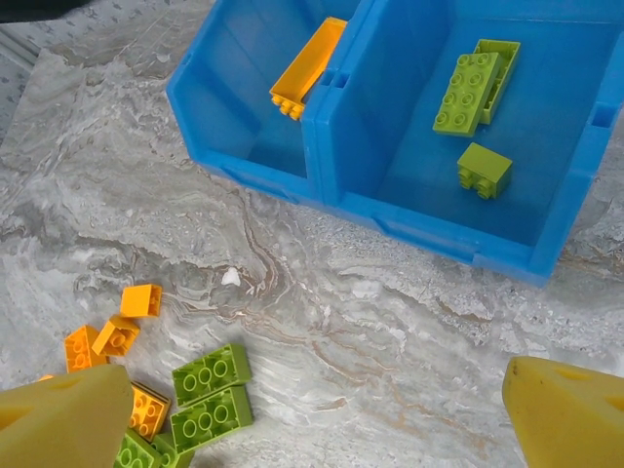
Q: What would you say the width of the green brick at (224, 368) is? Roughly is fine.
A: 3 centimeters
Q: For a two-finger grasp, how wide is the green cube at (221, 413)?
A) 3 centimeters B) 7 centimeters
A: A
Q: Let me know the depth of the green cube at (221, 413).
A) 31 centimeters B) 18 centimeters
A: A
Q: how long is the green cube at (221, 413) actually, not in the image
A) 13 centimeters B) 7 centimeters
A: B
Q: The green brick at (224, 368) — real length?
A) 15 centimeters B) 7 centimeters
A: B
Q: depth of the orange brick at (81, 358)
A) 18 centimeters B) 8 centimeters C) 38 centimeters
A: C
